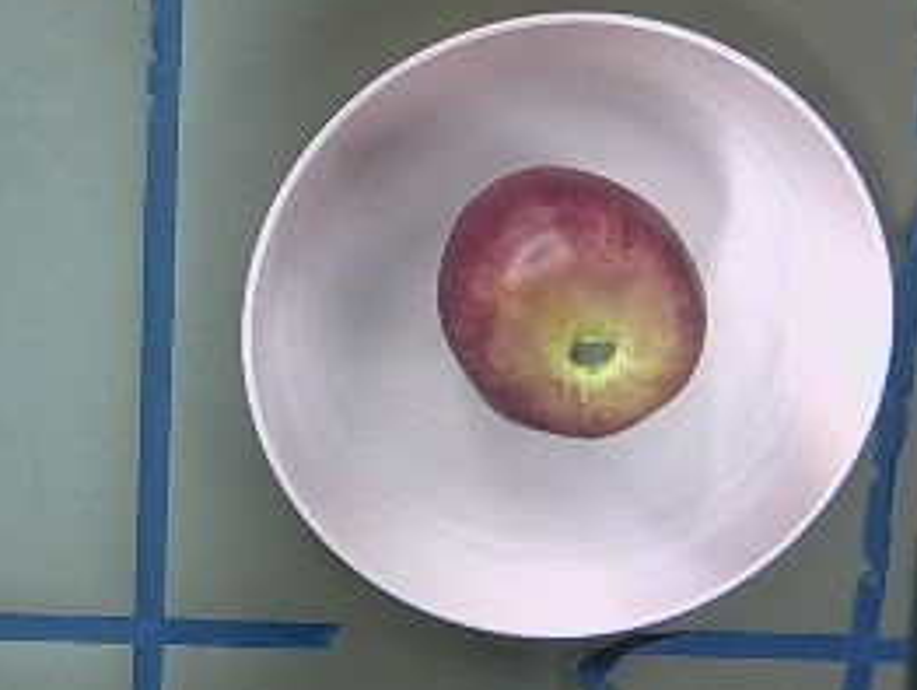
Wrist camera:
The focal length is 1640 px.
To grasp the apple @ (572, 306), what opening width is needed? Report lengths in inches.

2.8 inches

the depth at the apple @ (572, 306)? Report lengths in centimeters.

43.7 centimeters

